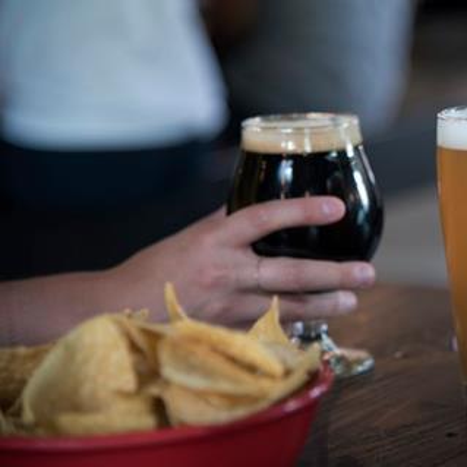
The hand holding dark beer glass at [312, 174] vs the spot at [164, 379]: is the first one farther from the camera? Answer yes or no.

yes

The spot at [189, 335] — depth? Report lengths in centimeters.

approx. 87.9 centimeters

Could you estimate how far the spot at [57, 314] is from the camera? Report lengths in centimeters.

approx. 119.3 centimeters

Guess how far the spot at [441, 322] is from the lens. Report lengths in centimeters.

approx. 125.4 centimeters

